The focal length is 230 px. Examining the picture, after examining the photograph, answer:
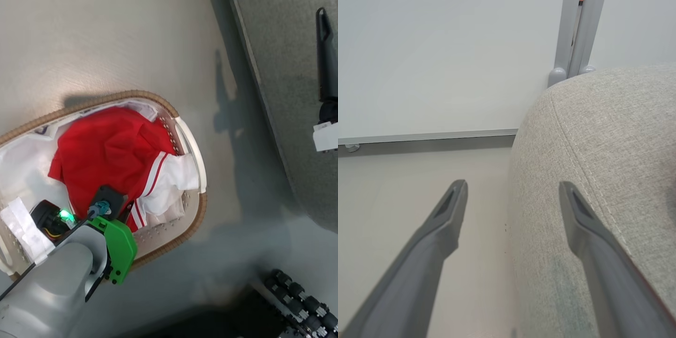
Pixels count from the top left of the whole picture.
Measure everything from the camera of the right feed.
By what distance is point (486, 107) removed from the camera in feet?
1.757

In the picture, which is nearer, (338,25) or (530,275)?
(530,275)

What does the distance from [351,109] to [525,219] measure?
0.496 meters

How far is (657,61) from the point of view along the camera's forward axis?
0.497 m

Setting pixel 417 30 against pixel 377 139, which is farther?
pixel 377 139

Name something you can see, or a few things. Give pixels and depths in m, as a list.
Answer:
- seat (617, 155): 0.158 m

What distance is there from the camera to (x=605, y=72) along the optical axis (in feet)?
0.805

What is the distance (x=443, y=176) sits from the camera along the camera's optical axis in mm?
566

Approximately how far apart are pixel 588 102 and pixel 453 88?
0.365 metres

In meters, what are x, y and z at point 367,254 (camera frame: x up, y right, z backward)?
(-0.162, -0.265, -0.429)

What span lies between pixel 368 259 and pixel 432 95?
13.88 inches

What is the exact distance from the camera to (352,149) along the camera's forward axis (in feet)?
2.051

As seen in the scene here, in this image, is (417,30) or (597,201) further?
(417,30)

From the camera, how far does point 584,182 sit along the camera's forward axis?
159 millimetres

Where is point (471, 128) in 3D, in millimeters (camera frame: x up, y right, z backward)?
(100, -88, -572)

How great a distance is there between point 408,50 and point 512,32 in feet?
0.659

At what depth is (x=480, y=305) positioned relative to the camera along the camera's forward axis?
1.228ft

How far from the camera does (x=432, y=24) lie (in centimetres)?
40.6
